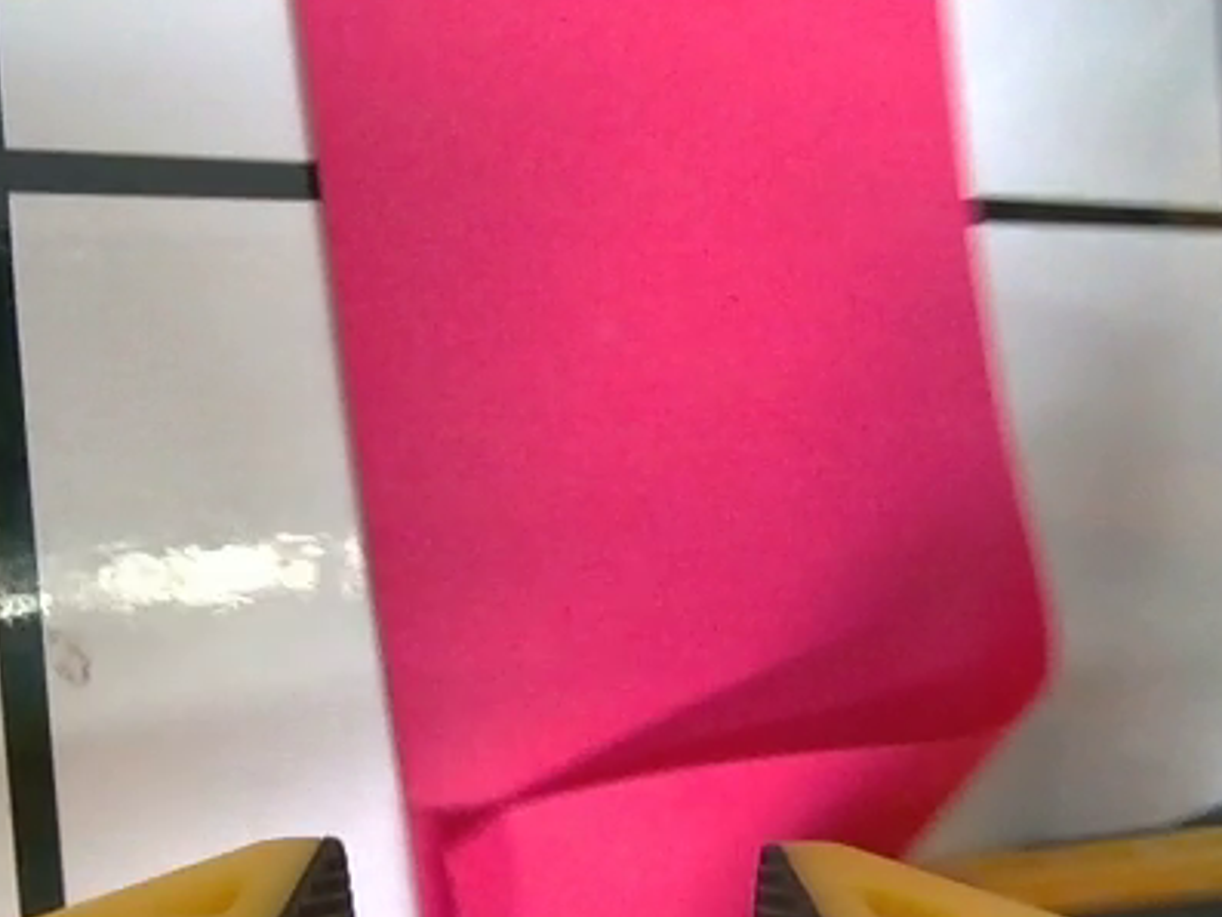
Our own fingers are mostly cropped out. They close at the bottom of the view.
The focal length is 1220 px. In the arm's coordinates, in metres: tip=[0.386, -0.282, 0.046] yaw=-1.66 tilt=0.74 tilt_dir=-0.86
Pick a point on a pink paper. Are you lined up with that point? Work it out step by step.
Pink paper: at (709, 598)
Spot straight below the gripper: (358, 799)
Offset right in the picture ~ 0.045 m
Offset up in the picture ~ 0.019 m
Picture right, in the arm's axes = (cos(yaw), sin(yaw)) = (cos(-1.66), sin(-1.66)) = (-0.089, -0.996)
Picture up, in the arm's axes = (-sin(yaw), cos(yaw)) = (0.996, -0.089)
Move = offset right * picture right + offset up * picture up = 0.045 * (-0.089, -0.996) + 0.019 * (0.996, -0.089) = (0.015, -0.047) m
Goal = tip + move = (0.386, -0.282) + (0.015, -0.047) = (0.401, -0.329) m
Distance to move = sqrt(0.015**2 + (-0.047)**2) = 0.049 m
Lined up (within 0.02 m)? 0.049 >= 0.02, so no
